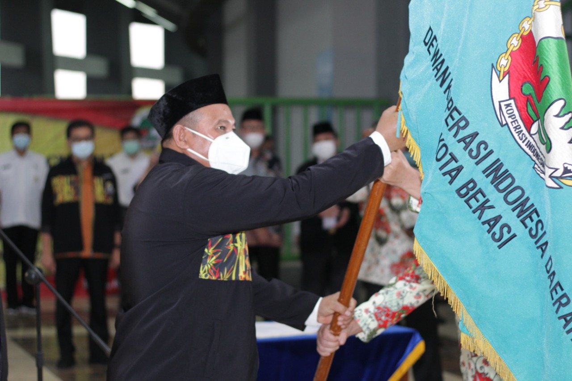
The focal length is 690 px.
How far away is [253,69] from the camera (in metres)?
11.5

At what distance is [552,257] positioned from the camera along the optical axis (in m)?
1.67

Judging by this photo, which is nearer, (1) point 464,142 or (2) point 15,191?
(1) point 464,142

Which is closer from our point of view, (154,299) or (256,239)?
(154,299)

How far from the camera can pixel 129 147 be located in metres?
7.04

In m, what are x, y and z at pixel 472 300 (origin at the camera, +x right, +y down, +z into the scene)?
(0.48, 0.28, 1.76)

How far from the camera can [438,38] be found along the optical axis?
186 centimetres

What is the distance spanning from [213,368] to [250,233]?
4172mm

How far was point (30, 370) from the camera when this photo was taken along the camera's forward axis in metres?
4.68

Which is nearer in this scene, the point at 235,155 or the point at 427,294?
the point at 235,155

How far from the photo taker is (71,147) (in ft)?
16.3

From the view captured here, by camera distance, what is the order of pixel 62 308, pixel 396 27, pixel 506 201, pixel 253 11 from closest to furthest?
pixel 506 201
pixel 62 308
pixel 396 27
pixel 253 11

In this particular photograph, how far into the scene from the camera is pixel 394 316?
8.14 feet

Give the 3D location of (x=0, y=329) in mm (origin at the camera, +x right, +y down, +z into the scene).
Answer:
(-790, 385, 1912)

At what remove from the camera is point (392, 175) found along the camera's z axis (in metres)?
2.07

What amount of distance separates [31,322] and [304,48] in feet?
18.4

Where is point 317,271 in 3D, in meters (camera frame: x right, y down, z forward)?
(0.26, 0.69, 5.89)

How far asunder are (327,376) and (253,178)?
113cm

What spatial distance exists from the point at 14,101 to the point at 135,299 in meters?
5.87

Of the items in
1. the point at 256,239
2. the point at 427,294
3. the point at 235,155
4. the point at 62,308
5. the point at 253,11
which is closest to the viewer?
the point at 235,155

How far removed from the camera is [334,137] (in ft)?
19.7

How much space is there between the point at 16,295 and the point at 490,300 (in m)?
5.95

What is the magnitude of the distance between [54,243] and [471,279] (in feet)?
12.2
